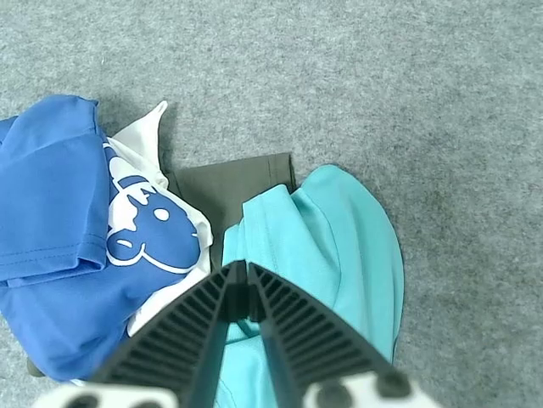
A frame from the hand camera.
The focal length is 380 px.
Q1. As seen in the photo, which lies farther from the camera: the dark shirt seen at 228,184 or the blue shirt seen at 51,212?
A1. The dark shirt is further away.

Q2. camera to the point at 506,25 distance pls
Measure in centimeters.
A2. Around 30.4cm.

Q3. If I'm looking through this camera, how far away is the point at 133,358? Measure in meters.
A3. The depth is 0.084m.

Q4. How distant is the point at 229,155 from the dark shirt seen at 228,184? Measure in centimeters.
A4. ~2.6cm

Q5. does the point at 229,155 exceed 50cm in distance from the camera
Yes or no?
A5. No

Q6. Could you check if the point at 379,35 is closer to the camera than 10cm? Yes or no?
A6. No

